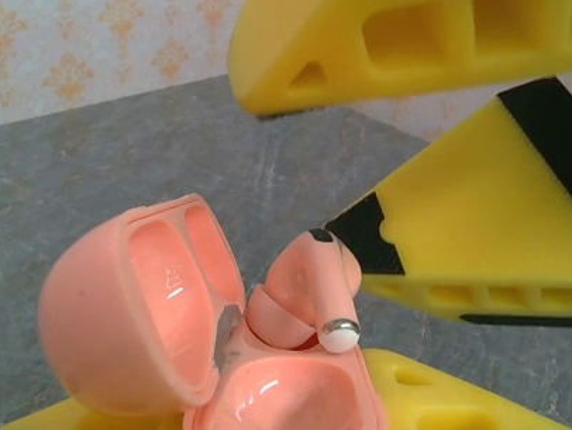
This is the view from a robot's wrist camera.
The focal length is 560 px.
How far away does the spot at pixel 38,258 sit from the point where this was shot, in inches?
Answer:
roughly 15.5 in
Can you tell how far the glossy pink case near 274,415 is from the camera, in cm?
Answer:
roughly 6.8 cm
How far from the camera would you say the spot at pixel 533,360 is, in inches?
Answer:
roughly 15.0 in
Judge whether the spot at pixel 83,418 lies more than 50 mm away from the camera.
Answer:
yes
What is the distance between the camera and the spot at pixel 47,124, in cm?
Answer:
roughly 57.0 cm
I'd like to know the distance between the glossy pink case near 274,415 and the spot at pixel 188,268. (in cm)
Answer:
roughly 2.3 cm
